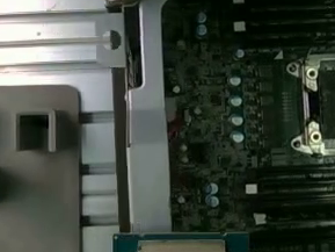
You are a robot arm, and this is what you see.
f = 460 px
Q1. Distance of the fixture plate seen at x=45, y=238 from camera < 20 cm? (yes/no)
A1. No

Q2. Please report the distance between the lens and the spot at pixel x=18, y=185.
A2. 34.9 cm

Q3. Depth estimate for the spot at pixel x=63, y=45, please.
A3. 35.7 cm

Q4. What's the depth of the spot at pixel x=58, y=105 in this frame?
A4. 35.2 cm

